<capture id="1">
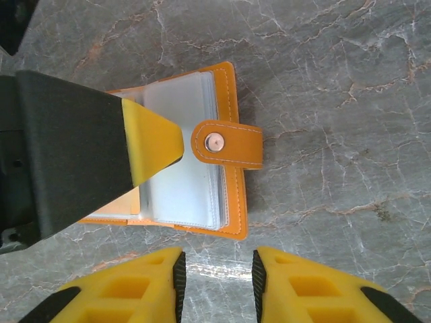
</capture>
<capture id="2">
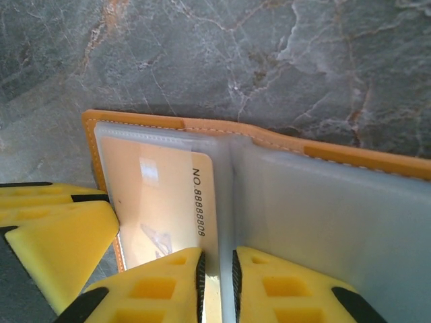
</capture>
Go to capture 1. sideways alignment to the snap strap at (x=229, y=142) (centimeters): right by 0.5
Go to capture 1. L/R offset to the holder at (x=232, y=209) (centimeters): right by 0.8
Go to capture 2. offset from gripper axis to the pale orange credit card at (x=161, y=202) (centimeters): left by 2.1 / up by 1.8
